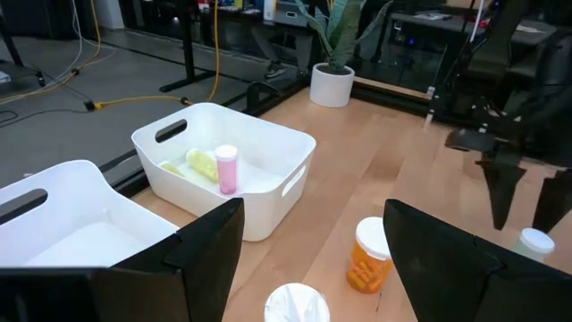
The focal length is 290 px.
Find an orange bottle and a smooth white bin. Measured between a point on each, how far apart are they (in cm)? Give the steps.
Orange bottle: at (370, 256), depth ≈ 25.2 cm
Smooth white bin: at (275, 208), depth ≈ 30.8 cm
Offset across the image ≈ 9.1 cm
Depth offset = 30.8 − 25.2 = 5.6 cm
Straight-line distance = √(offset across the image² + depth offset²) = √(9.1² + 5.6²) = 10.7 cm
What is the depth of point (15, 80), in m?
2.653
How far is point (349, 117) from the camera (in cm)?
61.4
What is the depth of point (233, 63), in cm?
357.3
